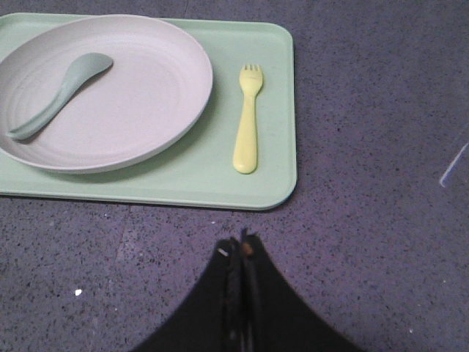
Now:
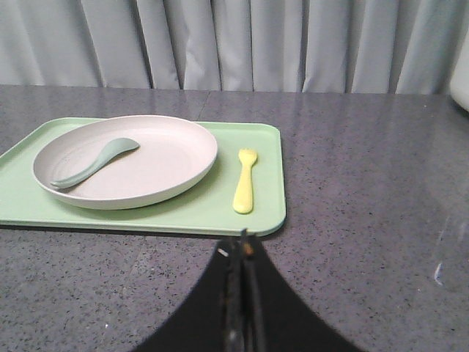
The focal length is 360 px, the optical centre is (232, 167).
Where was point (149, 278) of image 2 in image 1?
[138, 266]
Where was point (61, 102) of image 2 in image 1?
out of view
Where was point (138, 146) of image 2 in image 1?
[112, 63]
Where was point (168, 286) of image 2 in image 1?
[160, 278]
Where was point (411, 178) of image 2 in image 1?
[451, 112]
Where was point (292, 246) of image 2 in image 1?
[302, 220]
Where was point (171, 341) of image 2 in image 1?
on the gripper
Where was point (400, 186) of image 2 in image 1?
[436, 125]
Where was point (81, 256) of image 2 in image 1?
[57, 235]
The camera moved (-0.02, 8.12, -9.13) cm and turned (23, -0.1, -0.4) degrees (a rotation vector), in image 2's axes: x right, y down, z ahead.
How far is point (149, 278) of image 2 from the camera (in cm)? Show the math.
In image 1: (138, 266)
Lens distortion: small
Without the rotation = (138, 266) rotated by (-23, 0.1, 0.4) degrees = (116, 451)
Parallax in y = 451 − 278 = 173 px
Pixels from centre = 451 − 167 = 284 px
Depth = (focal length × move down − pixels from centre × move ahead) / parallax = (360 × 8.12 − 284 × (-9.13)) / 173 = (2923.2 − (-2592.92)) / 173 = 5516.12 / 173 = 31.9 cm
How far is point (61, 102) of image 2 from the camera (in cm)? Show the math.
In image 1: out of view, so can't triangulate
Estimated depth ≈ 70.2 cm
